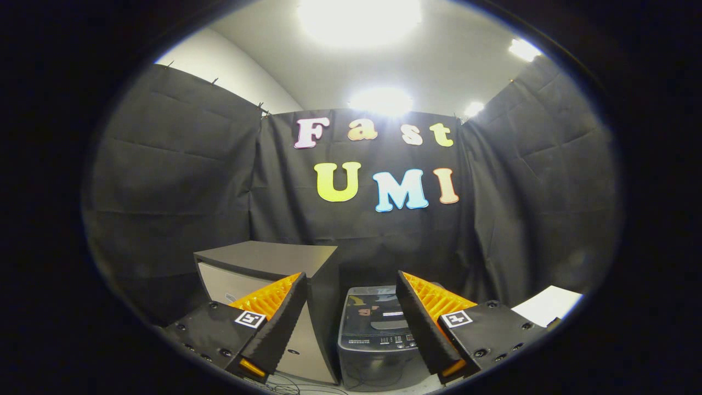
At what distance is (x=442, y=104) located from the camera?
2.39m

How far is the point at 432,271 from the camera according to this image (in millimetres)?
1057

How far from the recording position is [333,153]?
4.124 feet

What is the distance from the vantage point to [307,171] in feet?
3.93

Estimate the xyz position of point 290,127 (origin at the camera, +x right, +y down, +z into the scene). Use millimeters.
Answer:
(-524, -723, 1249)

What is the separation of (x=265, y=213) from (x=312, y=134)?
75.9 cm

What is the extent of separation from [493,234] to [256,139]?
1.83m

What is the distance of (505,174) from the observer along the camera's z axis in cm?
89.3

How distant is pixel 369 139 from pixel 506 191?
43.03 inches

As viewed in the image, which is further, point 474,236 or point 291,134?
point 291,134

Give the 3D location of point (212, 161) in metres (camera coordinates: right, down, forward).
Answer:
(-0.840, -0.299, 0.773)

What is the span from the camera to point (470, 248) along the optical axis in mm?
1066

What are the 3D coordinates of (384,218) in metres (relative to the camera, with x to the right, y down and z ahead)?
(0.184, 0.098, 1.146)

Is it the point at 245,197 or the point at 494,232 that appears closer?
the point at 494,232

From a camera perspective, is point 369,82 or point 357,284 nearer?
point 357,284

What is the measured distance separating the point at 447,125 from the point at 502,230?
3.719ft

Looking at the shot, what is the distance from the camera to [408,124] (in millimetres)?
1303

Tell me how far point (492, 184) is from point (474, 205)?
229 millimetres

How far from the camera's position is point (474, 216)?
3.432 ft

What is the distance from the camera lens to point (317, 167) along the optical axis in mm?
1219

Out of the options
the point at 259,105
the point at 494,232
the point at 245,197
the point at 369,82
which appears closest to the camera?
the point at 494,232

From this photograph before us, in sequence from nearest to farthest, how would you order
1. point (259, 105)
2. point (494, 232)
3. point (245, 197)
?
1. point (494, 232)
2. point (245, 197)
3. point (259, 105)

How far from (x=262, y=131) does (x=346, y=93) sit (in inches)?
72.89
